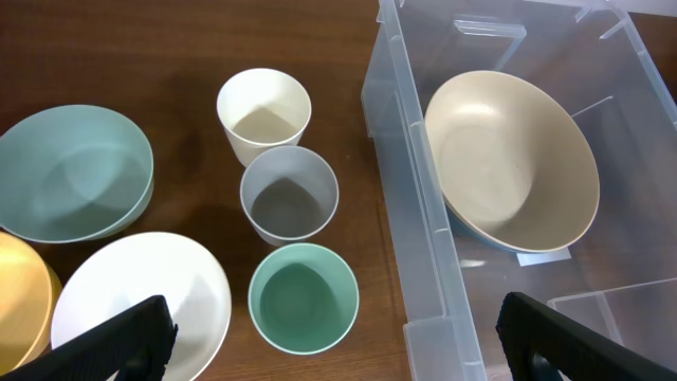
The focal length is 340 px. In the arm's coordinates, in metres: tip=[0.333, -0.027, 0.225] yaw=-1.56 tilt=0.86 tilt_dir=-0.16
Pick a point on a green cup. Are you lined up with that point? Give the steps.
Green cup: at (304, 296)
Going straight down, the gripper lands at: (287, 325)
Gap right in the image ≈ 0.013 m
Gap up in the image ≈ 0.025 m
Image right, in the arm's axes = (cos(yaw), sin(yaw)) = (cos(-1.56), sin(-1.56)) = (0.011, -1.000)
Image up, in the arm's axes = (-sin(yaw), cos(yaw)) = (1.000, 0.011)
Move = gap right × image right + gap up × image up = 0.013 × (0.011, -1.000) + 0.025 × (1.000, 0.011) = (0.025, -0.013) m
New position = tip + move = (0.333, -0.027) + (0.025, -0.013) = (0.358, -0.040) m
Length of the move = √(0.025² + (-0.013)²) = 0.028 m
Lined up (within 0.02 m)? 0.028 ≥ 0.02, so no
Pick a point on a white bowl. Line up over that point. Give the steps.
White bowl: at (143, 265)
Going straight down, the gripper lands at: (287, 325)
Gap right in the image ≈ -0.124 m
Gap up in the image ≈ 0.044 m
Image right, in the arm's axes = (cos(yaw), sin(yaw)) = (cos(-1.56), sin(-1.56)) = (0.011, -1.000)
Image up, in the arm's axes = (-sin(yaw), cos(yaw)) = (1.000, 0.011)
Move = gap right × image right + gap up × image up = -0.124 × (0.011, -1.000) + 0.044 × (1.000, 0.011) = (0.043, 0.124) m
New position = tip + move = (0.333, -0.027) + (0.043, 0.124) = (0.376, 0.097) m
Length of the move = √(0.043² + 0.124²) = 0.131 m
Lined up before the move (within 0.02 m)? 0.131 ≥ 0.02, so no
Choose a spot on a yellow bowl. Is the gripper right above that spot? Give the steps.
Yellow bowl: at (16, 307)
Going straight down, the gripper lands at: (287, 325)
Gap right in the image ≈ -0.214 m
Gap up in the image ≈ 0.010 m
Image right, in the arm's axes = (cos(yaw), sin(yaw)) = (cos(-1.56), sin(-1.56)) = (0.011, -1.000)
Image up, in the arm's axes = (-sin(yaw), cos(yaw)) = (1.000, 0.011)
Move = gap right × image right + gap up × image up = -0.214 × (0.011, -1.000) + 0.010 × (1.000, 0.011) = (0.008, 0.214) m
New position = tip + move = (0.333, -0.027) + (0.008, 0.214) = (0.341, 0.187) m
Length of the move = √(0.008² + 0.214²) = 0.214 m
Lined up (within 0.02 m)? 0.214 ≥ 0.02, so no
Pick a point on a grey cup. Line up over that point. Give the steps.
Grey cup: at (290, 196)
Going straight down, the gripper lands at: (287, 325)
Gap right in the image ≈ -0.006 m
Gap up in the image ≈ 0.121 m
Image right, in the arm's axes = (cos(yaw), sin(yaw)) = (cos(-1.56), sin(-1.56)) = (0.011, -1.000)
Image up, in the arm's axes = (-sin(yaw), cos(yaw)) = (1.000, 0.011)
Move = gap right × image right + gap up × image up = -0.006 × (0.011, -1.000) + 0.121 × (1.000, 0.011) = (0.121, 0.007) m
New position = tip + move = (0.333, -0.027) + (0.121, 0.007) = (0.454, -0.020) m
Length of the move = √(0.121² + 0.007²) = 0.121 m
Lined up before the move (within 0.02 m)? 0.121 ≥ 0.02, so no
